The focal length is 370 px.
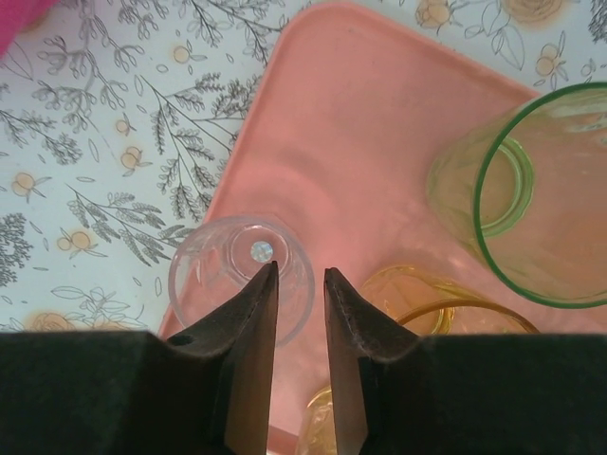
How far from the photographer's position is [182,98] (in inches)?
8.58

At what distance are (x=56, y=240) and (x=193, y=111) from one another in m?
0.120

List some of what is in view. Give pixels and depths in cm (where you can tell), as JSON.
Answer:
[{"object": "clear glass", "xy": [223, 270]}, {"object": "tray", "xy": [379, 142], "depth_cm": 21.9}]

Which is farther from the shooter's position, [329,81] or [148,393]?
[329,81]

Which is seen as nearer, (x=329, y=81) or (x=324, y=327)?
(x=329, y=81)

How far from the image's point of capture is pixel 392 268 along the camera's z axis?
23.3 centimetres

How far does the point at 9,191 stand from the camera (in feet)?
0.746

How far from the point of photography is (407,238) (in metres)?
0.230

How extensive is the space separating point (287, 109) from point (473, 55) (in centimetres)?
11.2

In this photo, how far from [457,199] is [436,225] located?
7.7cm

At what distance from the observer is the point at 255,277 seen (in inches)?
5.11

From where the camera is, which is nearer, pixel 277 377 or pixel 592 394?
pixel 592 394

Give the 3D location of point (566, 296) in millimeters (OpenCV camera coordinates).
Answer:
(104, 28, 147)

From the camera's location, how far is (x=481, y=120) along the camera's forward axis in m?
0.217

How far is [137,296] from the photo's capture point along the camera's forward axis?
0.240 metres

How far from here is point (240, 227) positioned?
22.7 cm

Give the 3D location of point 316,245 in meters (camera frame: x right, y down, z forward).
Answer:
(0.007, 0.012, 0.230)

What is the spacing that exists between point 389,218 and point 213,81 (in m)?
0.132
